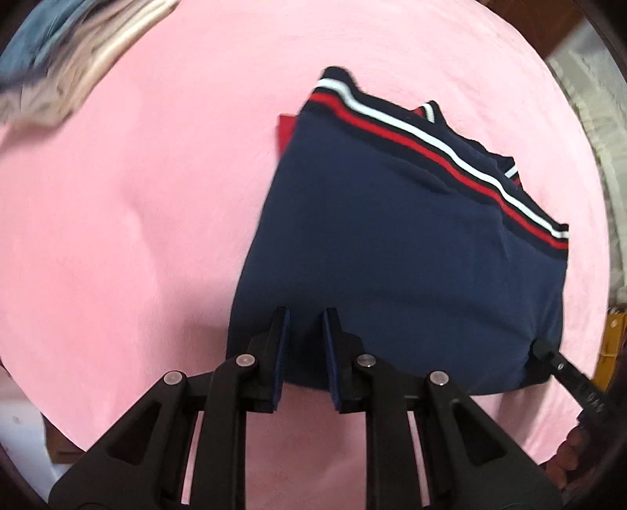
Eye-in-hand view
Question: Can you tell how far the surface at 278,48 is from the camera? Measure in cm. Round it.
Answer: 18 centimeters.

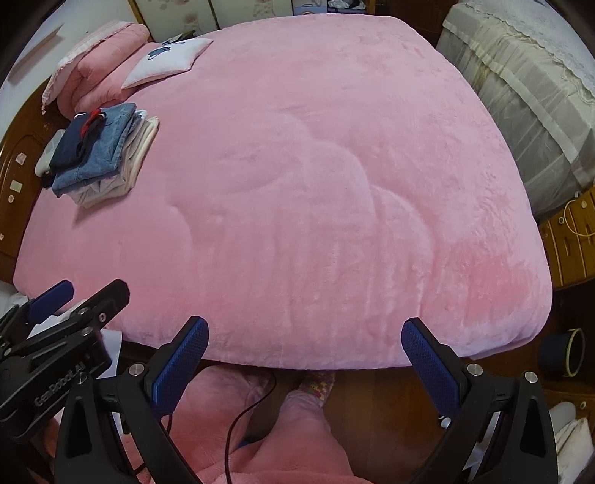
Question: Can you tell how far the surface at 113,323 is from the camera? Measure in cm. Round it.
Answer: 37 centimeters.

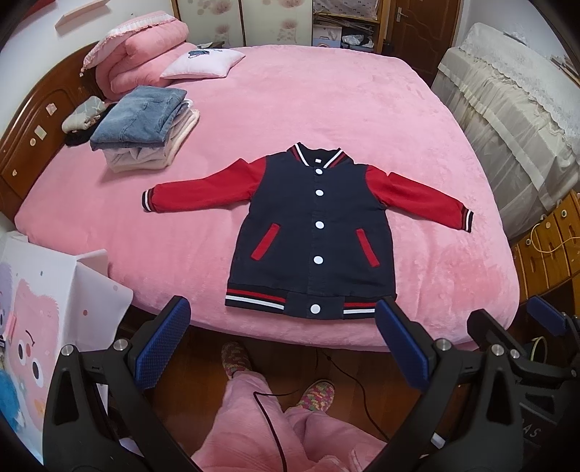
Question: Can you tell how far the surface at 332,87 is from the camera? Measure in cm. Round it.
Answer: 92 centimeters.

